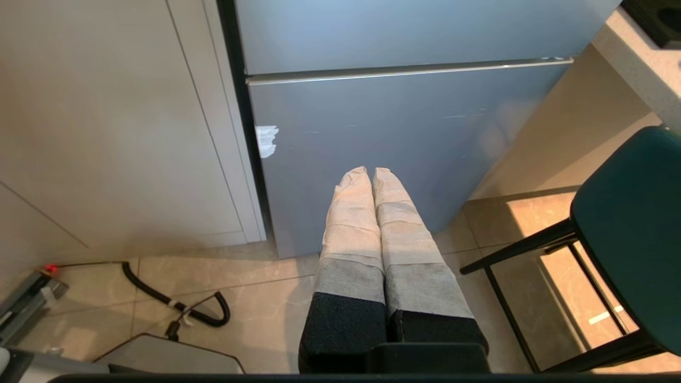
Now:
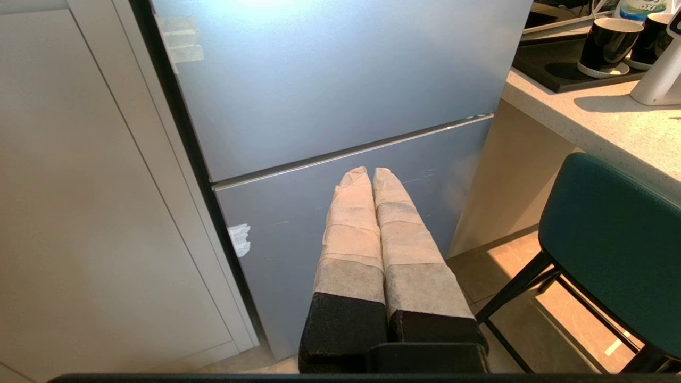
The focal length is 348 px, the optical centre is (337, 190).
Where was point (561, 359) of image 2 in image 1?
[544, 316]
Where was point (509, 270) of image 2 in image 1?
[523, 226]
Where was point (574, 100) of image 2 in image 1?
[679, 62]
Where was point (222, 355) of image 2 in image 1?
[231, 241]
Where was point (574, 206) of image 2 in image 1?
[626, 184]
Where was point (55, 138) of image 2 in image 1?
out of view
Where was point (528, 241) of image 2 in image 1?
[552, 201]
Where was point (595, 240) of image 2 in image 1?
[634, 224]
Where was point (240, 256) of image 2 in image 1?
[263, 157]
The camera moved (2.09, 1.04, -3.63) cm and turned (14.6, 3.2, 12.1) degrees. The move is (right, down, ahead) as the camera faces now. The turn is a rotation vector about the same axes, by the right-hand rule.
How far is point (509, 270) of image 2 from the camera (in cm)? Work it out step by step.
Same point in image 1: (523, 226)
Lens distortion: small
Without the rotation = (523, 226) rotated by (-14.6, -3.2, -12.1) degrees = (519, 277)
Shift in x = 519 − 509 = 10 px
Pixels from centre = 519 − 337 = 182 px
Depth = (focal length × move right − pixels from centre × move ahead) / shift = (348 × 2.09 − 182 × (-3.63)) / 10 = (727.32 − (-660.66)) / 10 = 1387.98 / 10 = 138.8 cm
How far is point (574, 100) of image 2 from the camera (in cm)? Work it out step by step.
Same point in image 1: (679, 62)
Lens distortion: small
Without the rotation = (679, 62) rotated by (-14.6, -3.2, -12.1) degrees = (598, 102)
Shift in x = 598 − 574 = 24 px
Pixels from centre = 598 − 337 = 261 px
Depth = (focal length × move right − pixels from centre × move ahead) / shift = (348 × 2.09 − 261 × (-3.63)) / 24 = (727.32 − (-947.43)) / 24 = 1674.75 / 24 = 69.8 cm
